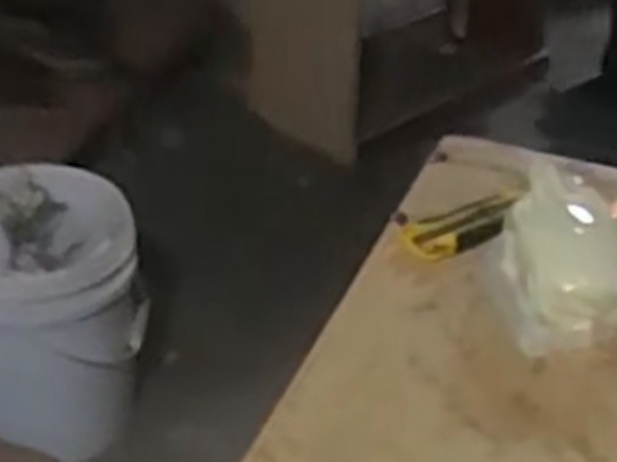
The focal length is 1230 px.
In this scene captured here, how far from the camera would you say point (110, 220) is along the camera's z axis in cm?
166.7

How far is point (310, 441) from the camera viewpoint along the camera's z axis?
0.792m

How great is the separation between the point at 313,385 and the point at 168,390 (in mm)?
1257

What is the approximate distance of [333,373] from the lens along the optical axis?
0.856 m

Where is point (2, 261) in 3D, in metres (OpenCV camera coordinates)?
(-0.401, 0.040, 1.609)

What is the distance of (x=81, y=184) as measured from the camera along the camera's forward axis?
172.3 centimetres

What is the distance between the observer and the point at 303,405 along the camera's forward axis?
2.711 ft

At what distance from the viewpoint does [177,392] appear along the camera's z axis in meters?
2.054

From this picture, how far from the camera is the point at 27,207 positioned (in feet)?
5.793

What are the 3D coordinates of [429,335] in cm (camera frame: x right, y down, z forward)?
(8.8, 7.7, 90.0)

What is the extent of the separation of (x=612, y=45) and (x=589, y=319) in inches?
77.05

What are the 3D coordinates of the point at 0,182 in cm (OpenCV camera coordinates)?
(-44.2, -6.9, 177.1)

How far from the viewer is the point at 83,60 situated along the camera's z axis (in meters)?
2.359

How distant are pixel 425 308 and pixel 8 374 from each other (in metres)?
0.898

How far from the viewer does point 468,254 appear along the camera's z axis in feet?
3.094

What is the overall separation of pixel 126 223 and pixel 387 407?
90.3 centimetres
